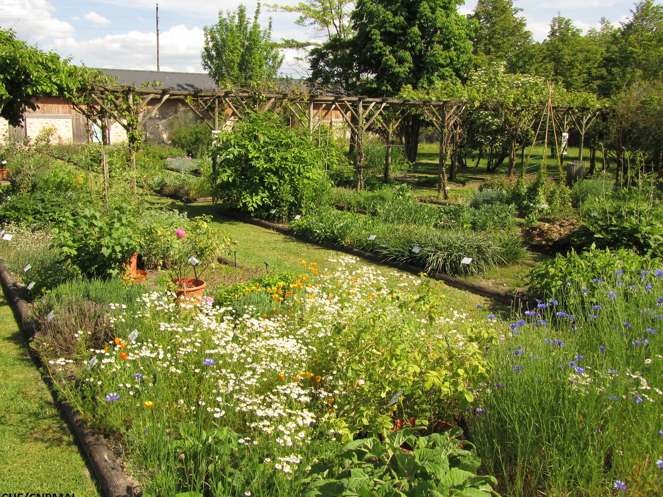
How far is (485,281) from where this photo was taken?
688 centimetres

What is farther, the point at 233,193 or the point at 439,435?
the point at 233,193

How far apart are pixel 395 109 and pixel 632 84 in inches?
415

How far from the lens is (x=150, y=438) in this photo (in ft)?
8.06

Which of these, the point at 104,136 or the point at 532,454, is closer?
the point at 532,454

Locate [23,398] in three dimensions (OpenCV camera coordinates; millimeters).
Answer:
(-2331, 1135, 3744)

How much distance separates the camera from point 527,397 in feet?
8.21

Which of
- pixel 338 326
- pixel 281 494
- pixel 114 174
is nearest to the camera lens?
pixel 281 494

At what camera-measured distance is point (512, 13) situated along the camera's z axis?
2847 centimetres

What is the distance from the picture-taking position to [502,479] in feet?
8.18

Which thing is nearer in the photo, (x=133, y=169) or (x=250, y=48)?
(x=133, y=169)

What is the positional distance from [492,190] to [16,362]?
33.9ft

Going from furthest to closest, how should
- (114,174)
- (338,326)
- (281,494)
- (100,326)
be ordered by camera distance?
(114,174), (100,326), (338,326), (281,494)

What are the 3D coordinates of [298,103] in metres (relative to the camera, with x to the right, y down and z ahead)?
(-0.92, -4.06, 13.81)

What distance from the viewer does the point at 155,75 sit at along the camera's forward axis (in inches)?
1220

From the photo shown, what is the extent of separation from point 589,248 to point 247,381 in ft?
18.5

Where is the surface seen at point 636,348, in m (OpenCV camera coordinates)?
(1.76, 0.57, 2.92)

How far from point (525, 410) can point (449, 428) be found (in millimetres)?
565

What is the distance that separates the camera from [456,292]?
6.55 metres

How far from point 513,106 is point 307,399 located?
14364mm

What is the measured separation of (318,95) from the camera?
1426cm

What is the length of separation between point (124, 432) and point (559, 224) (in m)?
7.88

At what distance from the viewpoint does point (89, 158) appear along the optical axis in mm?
10098
